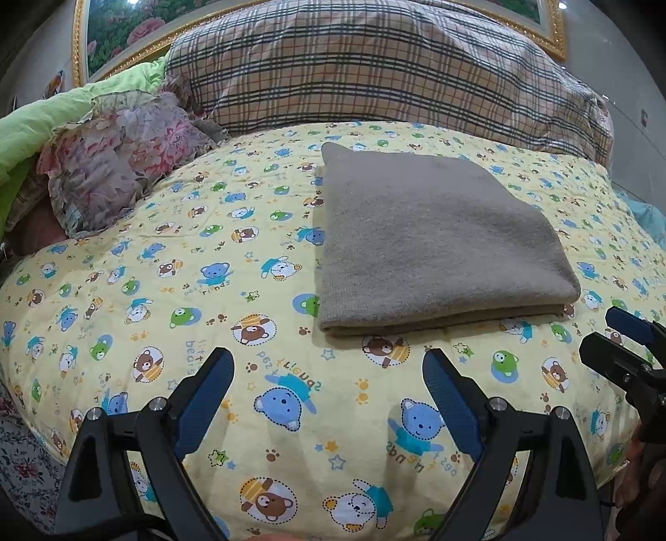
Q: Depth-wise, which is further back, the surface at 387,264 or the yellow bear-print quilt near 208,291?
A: the yellow bear-print quilt near 208,291
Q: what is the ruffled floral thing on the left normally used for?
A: It's a cushion, used for resting or leaning on.
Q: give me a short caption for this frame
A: Gripper jaws facing a folded cloth on a cartoon-print bed.
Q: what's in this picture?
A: A folded grey-brown cloth lies on a yellow cartoon-print bed cover, with a plaid-covered object and a floral cushion behind it and black gripper jaws in the foreground.
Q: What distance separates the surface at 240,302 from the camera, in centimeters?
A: around 19.8 centimeters
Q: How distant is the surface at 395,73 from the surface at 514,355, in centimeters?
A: around 59.4 centimeters
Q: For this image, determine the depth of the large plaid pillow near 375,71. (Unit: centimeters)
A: around 43.0 centimeters
